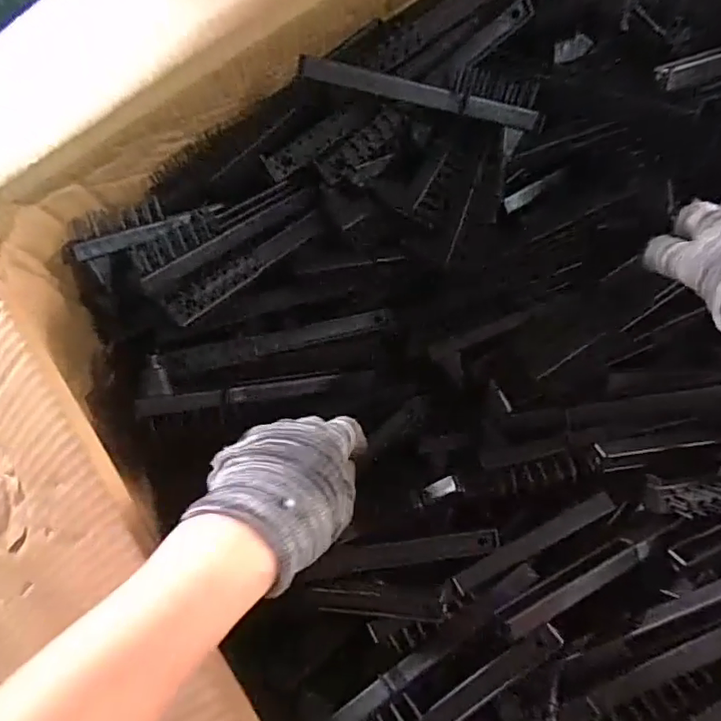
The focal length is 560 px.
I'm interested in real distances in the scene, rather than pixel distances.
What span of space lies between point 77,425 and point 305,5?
0.971 ft

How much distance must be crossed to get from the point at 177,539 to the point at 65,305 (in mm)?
247

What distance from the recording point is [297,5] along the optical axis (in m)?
0.367

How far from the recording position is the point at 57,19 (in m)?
0.466

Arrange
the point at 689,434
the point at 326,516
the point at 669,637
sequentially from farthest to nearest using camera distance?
the point at 689,434
the point at 669,637
the point at 326,516

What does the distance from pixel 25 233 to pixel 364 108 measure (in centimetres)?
25.3

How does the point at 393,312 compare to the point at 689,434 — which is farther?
the point at 393,312

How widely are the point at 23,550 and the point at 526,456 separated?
34.4 centimetres

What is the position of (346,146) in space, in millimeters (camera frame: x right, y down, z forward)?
(-12, -158, 431)

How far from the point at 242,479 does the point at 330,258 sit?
0.223 m

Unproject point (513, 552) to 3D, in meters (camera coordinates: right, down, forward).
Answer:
(0.099, 0.126, 0.367)

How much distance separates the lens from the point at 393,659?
34.9 cm

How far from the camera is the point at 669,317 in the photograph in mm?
416

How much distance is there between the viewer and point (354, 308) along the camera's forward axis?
451mm

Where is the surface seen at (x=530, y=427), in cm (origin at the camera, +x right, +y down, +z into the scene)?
(12.3, 5.0, 41.8)

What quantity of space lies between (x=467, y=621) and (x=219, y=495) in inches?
7.56

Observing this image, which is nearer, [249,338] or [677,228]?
[677,228]

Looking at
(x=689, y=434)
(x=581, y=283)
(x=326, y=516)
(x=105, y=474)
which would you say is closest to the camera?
(x=326, y=516)

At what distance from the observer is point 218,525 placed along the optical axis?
0.253 m

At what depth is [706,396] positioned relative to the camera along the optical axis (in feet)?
1.273

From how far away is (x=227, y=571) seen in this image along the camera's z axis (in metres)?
0.243

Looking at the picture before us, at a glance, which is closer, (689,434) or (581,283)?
(689,434)

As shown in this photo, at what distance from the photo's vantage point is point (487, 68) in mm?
427
